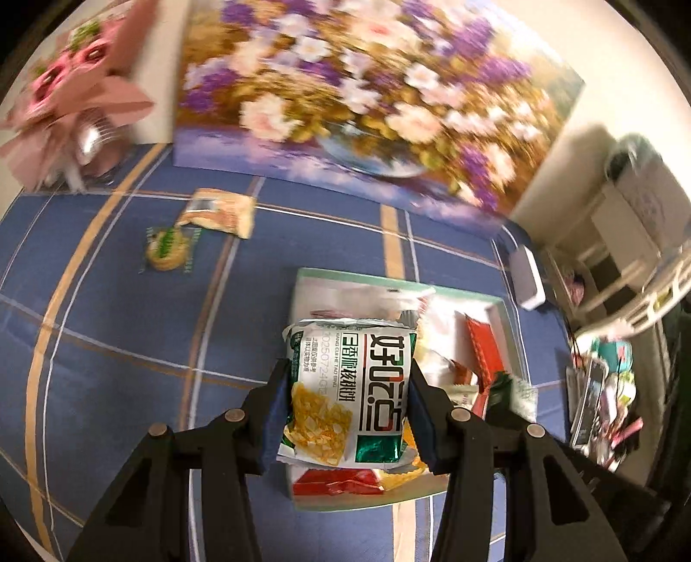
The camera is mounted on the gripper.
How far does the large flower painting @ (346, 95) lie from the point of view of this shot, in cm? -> 27.5
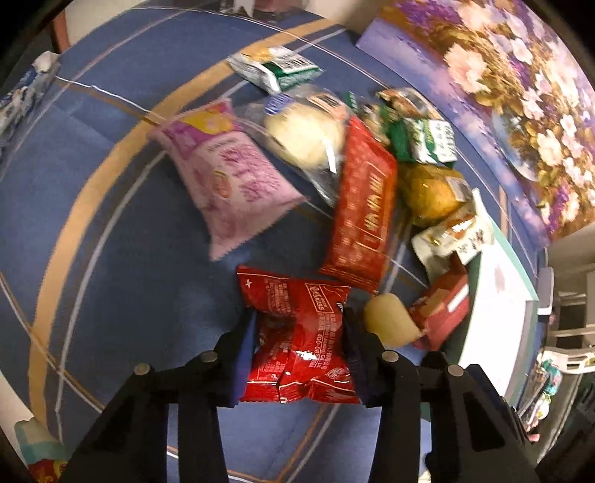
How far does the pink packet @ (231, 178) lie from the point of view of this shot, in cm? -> 11.0
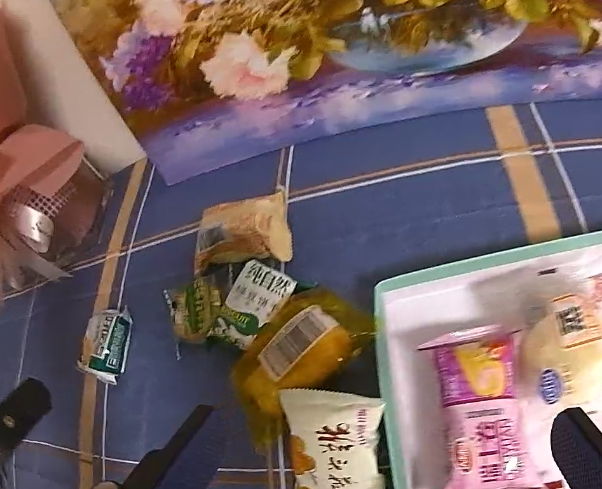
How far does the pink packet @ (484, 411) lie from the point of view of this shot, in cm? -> 17.0
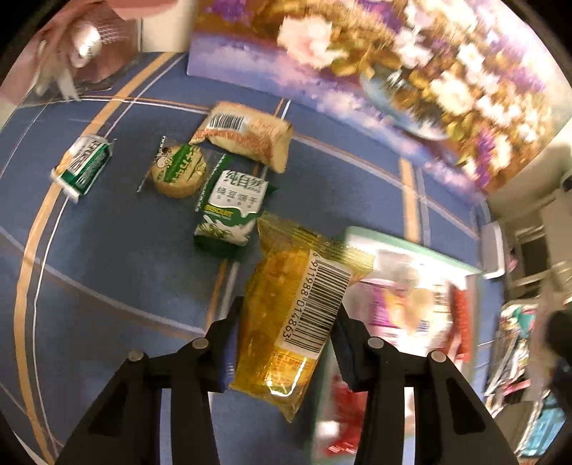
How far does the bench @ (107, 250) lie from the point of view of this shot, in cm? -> 14.5
